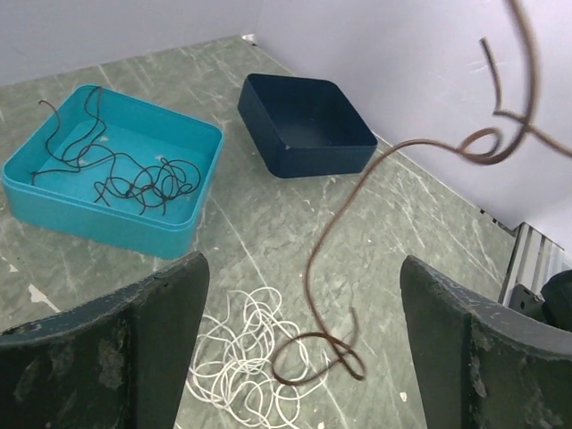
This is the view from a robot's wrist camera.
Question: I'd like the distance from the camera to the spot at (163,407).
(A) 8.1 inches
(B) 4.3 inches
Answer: B

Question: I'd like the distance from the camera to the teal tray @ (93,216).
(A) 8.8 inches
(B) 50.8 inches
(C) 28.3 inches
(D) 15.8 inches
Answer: D

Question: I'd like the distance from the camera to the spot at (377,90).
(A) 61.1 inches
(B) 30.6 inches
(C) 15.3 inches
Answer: B

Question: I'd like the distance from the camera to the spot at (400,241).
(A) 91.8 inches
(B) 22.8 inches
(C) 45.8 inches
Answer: B

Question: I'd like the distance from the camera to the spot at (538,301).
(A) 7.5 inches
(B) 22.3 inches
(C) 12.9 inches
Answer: B

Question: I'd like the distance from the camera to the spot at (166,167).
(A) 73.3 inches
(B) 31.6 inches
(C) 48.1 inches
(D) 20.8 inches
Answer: D

